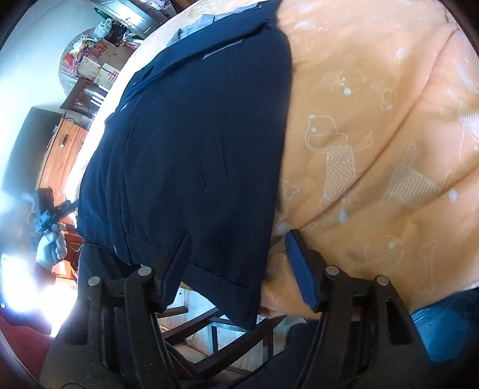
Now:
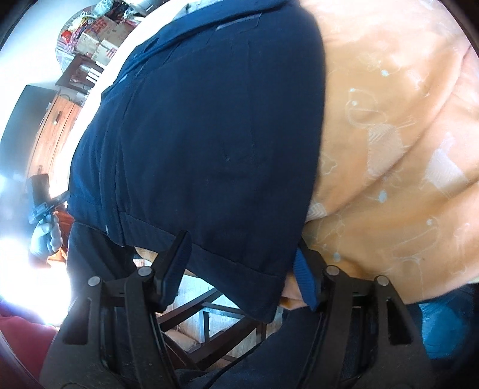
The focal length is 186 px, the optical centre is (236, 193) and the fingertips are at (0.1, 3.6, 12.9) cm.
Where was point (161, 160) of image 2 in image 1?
[155, 190]
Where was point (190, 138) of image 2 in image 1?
[176, 172]
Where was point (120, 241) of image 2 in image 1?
[127, 260]
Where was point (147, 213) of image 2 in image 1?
[148, 235]
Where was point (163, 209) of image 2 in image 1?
[159, 231]
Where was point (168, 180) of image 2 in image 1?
[161, 207]
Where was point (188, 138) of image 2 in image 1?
[175, 172]
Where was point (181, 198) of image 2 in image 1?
[172, 221]
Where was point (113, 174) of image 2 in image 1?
[118, 201]
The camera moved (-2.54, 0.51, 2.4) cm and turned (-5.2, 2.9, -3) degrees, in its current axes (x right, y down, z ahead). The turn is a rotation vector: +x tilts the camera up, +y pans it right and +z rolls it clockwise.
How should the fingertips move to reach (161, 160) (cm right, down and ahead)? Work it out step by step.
Same point in image 1: (155, 190)
Lens distortion: too large to triangulate
Depth by eye ≈ 14.5 cm
Right of the camera ≈ -6.3 cm
Down from the camera ≈ -2.7 cm
From the fingertips = (right, down, depth) − fingertips = (-6.3, -2.7, 14.5) − (0.1, 3.6, 12.9) = (-6.4, -6.3, 1.6) cm
Between the fingers? no
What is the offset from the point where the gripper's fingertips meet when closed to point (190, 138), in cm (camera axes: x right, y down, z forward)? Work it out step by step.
Same point in image 1: (176, 172)
Lens distortion: small
With the camera's turn undone = (176, 172) rotated by (5.2, -2.9, 3) degrees = (166, 151)
Parallax in x = 166 − 190 = -24 px
Pixels from centre = 166 − 236 = -70 px
Depth = (focal length × move right − pixels from centre × move ahead) ÷ parallax = (186 × (-2.54) − (-70) × 2.4) ÷ (-24) = (-472.44 − (-168)) ÷ (-24) = -304.44 ÷ (-24) = 12.7 cm
Right of the camera ≈ -3.4 cm
Down from the camera ≈ -4.0 cm
From the fingertips = (right, down, depth) − fingertips = (-3.4, -4.0, 12.7) − (0.1, 3.6, 12.9) = (-3.5, -7.6, -0.2) cm
Between the fingers? no
